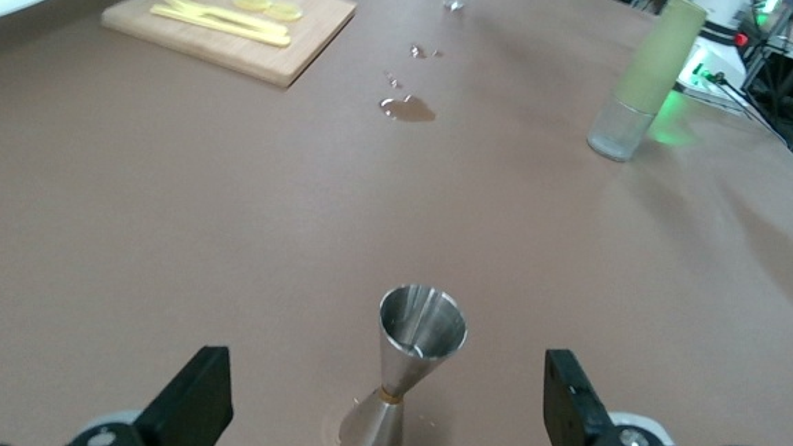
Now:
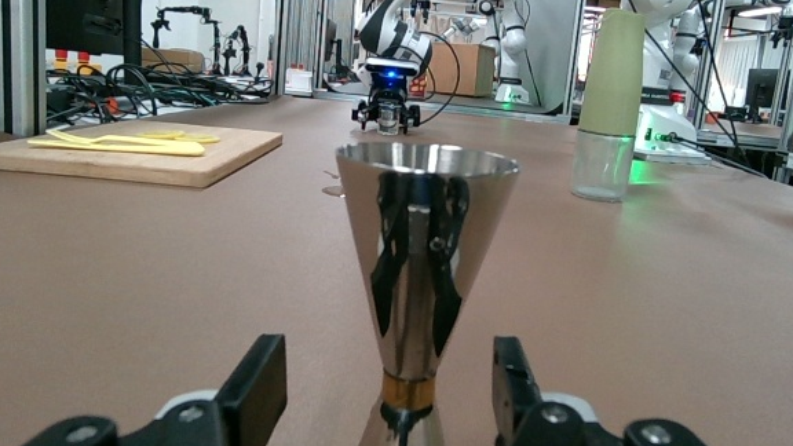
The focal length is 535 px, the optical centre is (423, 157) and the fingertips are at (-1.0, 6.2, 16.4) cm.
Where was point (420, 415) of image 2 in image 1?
[395, 403]
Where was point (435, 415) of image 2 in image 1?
[402, 403]
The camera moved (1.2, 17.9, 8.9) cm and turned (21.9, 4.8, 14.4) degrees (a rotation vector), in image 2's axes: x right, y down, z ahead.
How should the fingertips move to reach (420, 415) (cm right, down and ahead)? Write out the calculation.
In image 1: (395, 403)
Lens distortion: small
Corrected for the turn = (395, 403) rotated by (-21.9, -4.8, -14.4) degrees = (448, 727)
Disparity in y = 727 - 415 = 312 px
Pixels from centre = 727 - 157 = 570 px
Depth = (focal length * move down - pixels from centre * move ahead) / disparity = (535 * 17.9 - 570 * 8.9) / 312 = (9576.5 - 5073) / 312 = 4503.5 / 312 = 14.4 cm
Right of the camera = (x - centre x) * depth / focal length = (420 - 423) * 14.4 / 535 = -0.1 cm
Down from the camera = (y - centre y) * depth / focal length = (415 - 157) * 14.4 / 535 = 6.9 cm
From the fingertips = (right, down, depth) - fingertips = (-0.1, 6.9, 14.4) - (-1.0, 6.2, 16.4) = (0.9, 0.7, -2.0) cm
If I closed now, would that point be between the fingertips? yes
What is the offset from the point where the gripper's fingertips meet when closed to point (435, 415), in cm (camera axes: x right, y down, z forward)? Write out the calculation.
In image 1: (402, 403)
Lens distortion: small
Corrected for the turn = (402, 403) rotated by (-21.9, -4.8, -14.4) degrees = (456, 724)
Disparity in y = 724 - 415 = 309 px
Pixels from centre = 724 - 157 = 567 px
Depth = (focal length * move down - pixels from centre * move ahead) / disparity = (535 * 17.9 - 567 * 8.9) / 309 = (9576.5 - 5046.3) / 309 = 4530.2 / 309 = 14.7 cm
Right of the camera = (x - centre x) * depth / focal length = (435 - 423) * 14.7 / 535 = 0.3 cm
Down from the camera = (y - centre y) * depth / focal length = (415 - 157) * 14.7 / 535 = 7.1 cm
From the fingertips = (right, down, depth) - fingertips = (0.3, 7.1, 14.7) - (-1.0, 6.2, 16.4) = (1.3, 0.9, -1.7) cm
If I closed now, would that point be between the fingertips? yes
